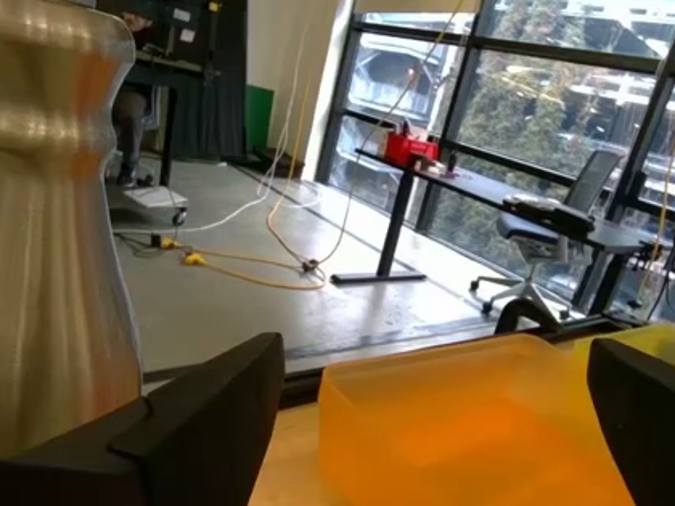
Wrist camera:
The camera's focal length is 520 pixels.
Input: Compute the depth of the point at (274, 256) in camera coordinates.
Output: 3132 mm
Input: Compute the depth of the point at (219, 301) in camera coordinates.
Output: 2435 mm
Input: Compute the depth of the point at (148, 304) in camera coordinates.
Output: 2258 mm
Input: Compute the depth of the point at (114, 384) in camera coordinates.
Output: 165 mm
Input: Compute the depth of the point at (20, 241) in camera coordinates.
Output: 145 mm
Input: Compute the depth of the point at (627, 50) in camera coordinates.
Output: 3128 mm
